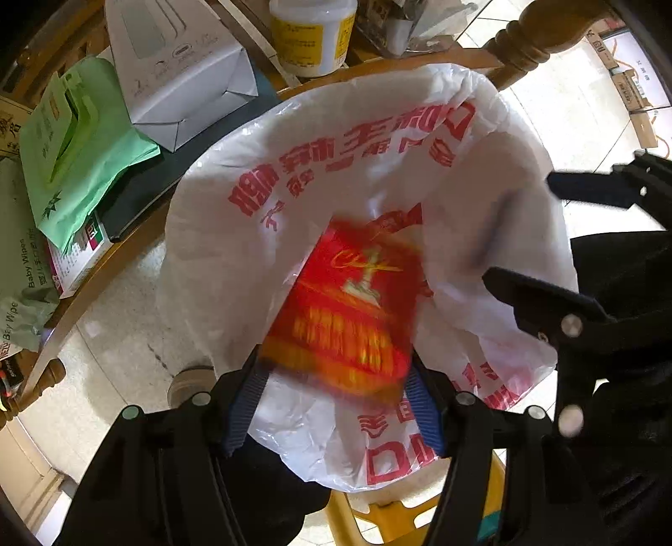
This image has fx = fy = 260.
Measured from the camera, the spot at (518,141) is 11.2 centimeters away.
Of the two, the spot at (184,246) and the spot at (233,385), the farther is the spot at (184,246).
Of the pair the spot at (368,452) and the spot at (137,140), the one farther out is the spot at (368,452).
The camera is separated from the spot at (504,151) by 12.7 centimeters.
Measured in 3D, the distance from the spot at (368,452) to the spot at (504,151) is 22.7 centimeters.
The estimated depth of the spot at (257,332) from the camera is 13.3 centimeters.
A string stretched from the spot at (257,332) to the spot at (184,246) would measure 5.9 centimeters.
